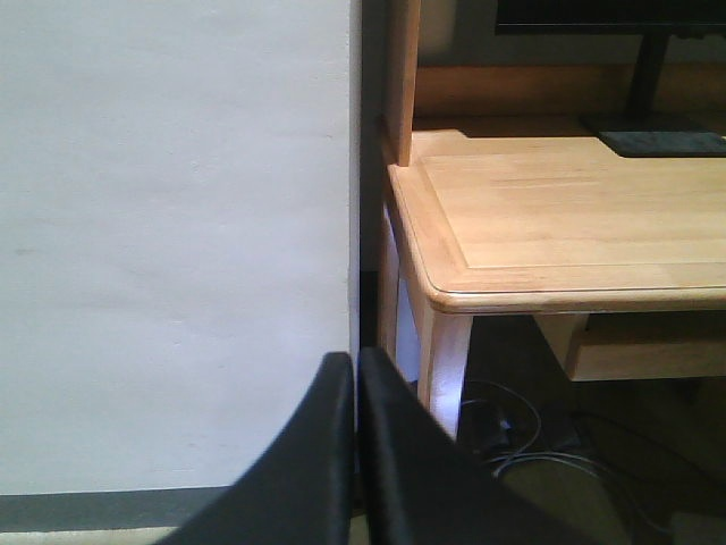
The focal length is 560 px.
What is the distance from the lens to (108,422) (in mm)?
926

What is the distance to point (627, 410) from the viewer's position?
4.502 ft

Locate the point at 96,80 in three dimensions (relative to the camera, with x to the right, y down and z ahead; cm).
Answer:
(-29.4, -19.4, 65.5)

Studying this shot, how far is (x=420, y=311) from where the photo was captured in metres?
0.550

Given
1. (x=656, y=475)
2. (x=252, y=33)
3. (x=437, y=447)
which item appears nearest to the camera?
(x=437, y=447)

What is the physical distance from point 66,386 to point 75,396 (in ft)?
0.076

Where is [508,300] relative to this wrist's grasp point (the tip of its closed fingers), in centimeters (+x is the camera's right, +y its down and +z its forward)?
(13.7, 1.5, 36.6)

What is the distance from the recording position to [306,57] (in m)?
0.657

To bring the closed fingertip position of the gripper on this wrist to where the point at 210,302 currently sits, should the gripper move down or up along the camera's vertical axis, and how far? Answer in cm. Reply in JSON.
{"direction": "down", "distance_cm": 5.0}

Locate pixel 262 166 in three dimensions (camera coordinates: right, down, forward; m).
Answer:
(-0.113, -0.105, 0.721)

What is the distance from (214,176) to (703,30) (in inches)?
27.62

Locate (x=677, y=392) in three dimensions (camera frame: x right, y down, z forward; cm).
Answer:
(82.2, 36.3, 142.3)

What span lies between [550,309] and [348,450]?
448 millimetres

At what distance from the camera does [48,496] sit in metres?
1.005

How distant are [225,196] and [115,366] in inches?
13.50

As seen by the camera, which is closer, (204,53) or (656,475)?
(204,53)

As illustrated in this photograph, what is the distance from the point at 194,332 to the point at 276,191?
26.6cm

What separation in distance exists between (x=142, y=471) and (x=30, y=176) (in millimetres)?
555

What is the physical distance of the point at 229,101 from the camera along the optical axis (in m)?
0.678

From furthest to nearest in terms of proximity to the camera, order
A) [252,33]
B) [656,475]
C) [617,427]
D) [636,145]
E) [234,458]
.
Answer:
1. [617,427]
2. [656,475]
3. [234,458]
4. [636,145]
5. [252,33]

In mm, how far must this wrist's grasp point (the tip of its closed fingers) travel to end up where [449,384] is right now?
466

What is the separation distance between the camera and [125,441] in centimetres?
94.7

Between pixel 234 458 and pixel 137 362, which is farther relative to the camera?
pixel 234 458

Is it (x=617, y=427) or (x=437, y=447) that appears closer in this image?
(x=437, y=447)

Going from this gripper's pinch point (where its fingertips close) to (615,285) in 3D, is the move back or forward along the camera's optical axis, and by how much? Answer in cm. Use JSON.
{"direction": "forward", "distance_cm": 37.6}

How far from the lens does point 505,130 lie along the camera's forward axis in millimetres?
866

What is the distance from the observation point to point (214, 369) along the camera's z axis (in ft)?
2.902
